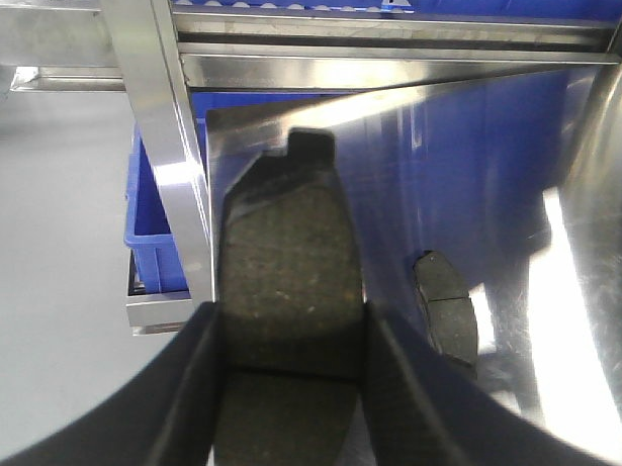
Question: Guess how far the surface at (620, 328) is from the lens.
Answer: 0.38 m

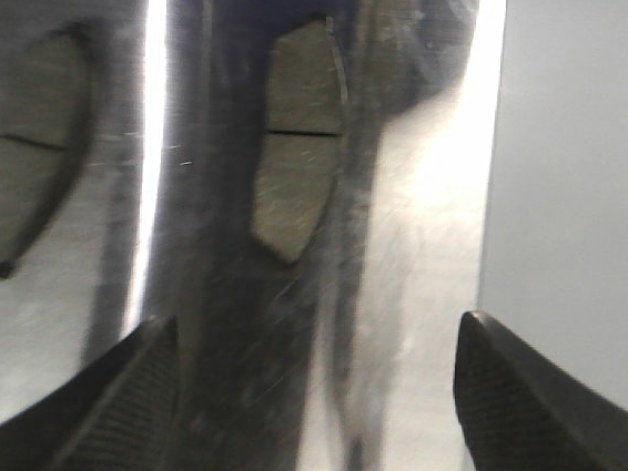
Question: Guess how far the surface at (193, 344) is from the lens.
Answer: 0.24 m

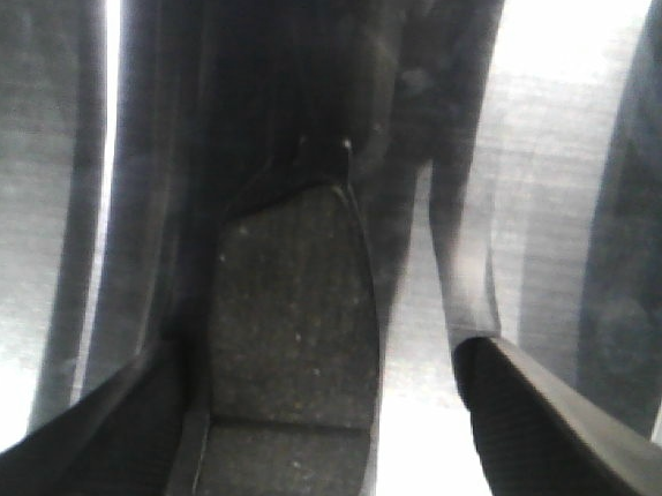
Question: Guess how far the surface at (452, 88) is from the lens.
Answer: 0.11 m

